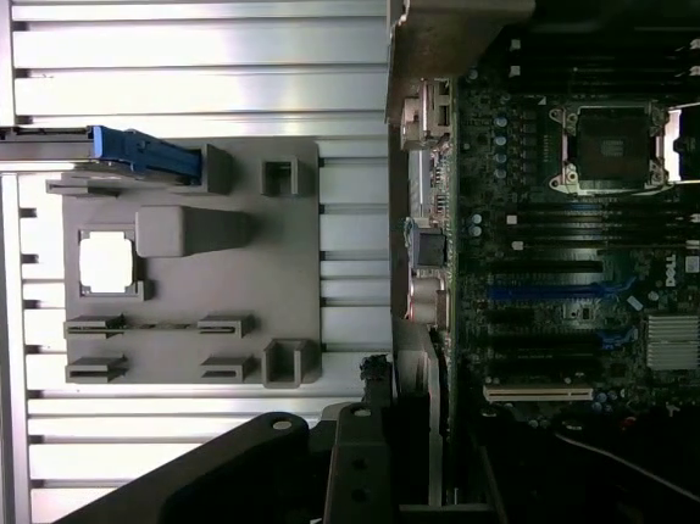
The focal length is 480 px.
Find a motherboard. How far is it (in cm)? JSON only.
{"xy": [605, 191], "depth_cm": 38.7}
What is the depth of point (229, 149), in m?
0.406
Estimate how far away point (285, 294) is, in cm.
40.8
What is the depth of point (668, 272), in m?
0.390
